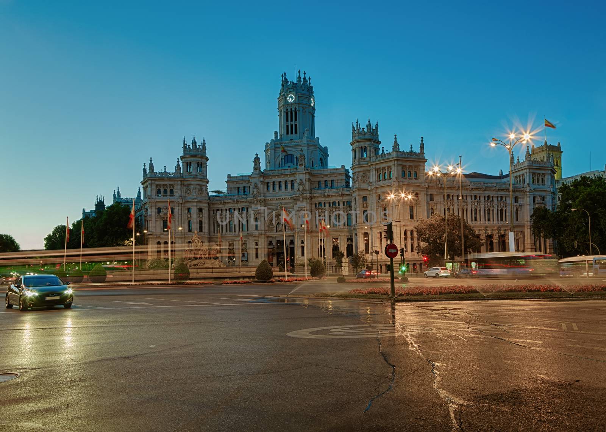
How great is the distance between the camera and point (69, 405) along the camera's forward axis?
6973mm

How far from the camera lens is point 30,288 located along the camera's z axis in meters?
22.2

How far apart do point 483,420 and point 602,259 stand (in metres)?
49.3

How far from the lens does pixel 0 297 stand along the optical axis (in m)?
33.1

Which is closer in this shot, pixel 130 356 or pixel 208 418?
pixel 208 418

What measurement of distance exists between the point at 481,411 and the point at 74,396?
580 cm

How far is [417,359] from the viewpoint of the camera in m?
9.73

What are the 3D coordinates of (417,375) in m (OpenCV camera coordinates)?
(1.92, 2.69, 8.37)

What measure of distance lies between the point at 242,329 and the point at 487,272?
4519 centimetres

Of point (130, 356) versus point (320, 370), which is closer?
point (320, 370)

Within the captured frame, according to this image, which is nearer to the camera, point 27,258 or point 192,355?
point 192,355

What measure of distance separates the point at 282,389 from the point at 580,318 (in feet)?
41.2

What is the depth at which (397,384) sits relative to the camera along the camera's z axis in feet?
25.7

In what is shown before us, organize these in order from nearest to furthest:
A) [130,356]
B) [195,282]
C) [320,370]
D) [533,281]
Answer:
1. [320,370]
2. [130,356]
3. [533,281]
4. [195,282]

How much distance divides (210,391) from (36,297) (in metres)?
17.8

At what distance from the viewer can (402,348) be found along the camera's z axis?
10.9 metres

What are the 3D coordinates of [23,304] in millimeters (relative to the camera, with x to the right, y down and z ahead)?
(-12464, 3938, 22172)

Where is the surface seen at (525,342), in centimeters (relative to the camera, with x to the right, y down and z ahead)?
(516, 294, 1153)

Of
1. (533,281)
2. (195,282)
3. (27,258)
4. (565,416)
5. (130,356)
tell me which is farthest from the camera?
(27,258)

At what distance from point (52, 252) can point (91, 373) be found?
62732 millimetres

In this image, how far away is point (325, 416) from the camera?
20.8 feet

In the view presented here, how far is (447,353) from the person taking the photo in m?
10.3

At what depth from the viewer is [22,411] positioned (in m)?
6.73
